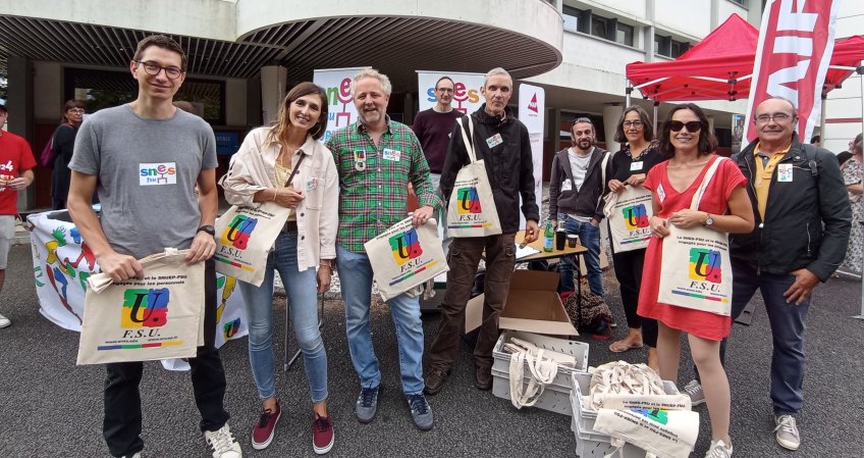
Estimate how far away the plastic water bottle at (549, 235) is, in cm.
394.1
